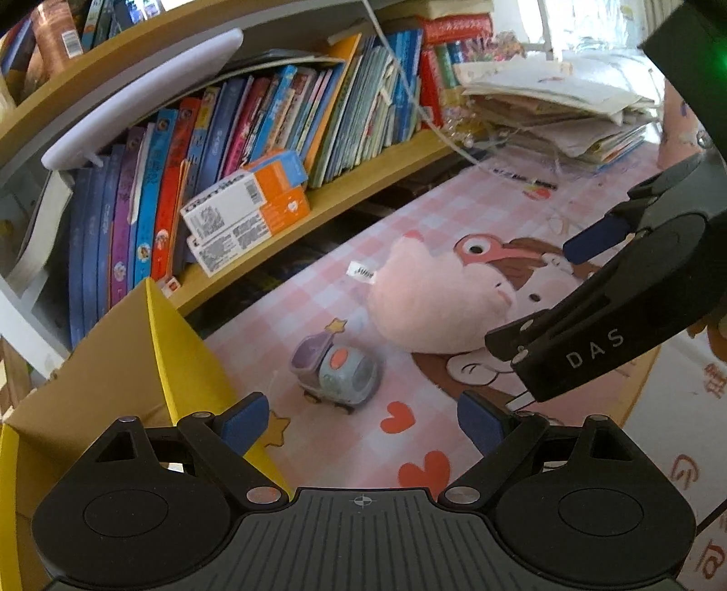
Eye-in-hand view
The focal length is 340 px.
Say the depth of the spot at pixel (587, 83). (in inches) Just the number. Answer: 13.9
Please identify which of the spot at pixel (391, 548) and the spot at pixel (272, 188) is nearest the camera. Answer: spot at pixel (391, 548)
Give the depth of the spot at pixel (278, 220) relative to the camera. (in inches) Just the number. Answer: 14.6
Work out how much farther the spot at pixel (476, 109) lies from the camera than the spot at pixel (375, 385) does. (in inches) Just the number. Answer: 8.5
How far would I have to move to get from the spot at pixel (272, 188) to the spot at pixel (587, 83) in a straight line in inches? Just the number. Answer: 19.9
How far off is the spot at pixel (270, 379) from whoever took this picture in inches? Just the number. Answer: 11.2
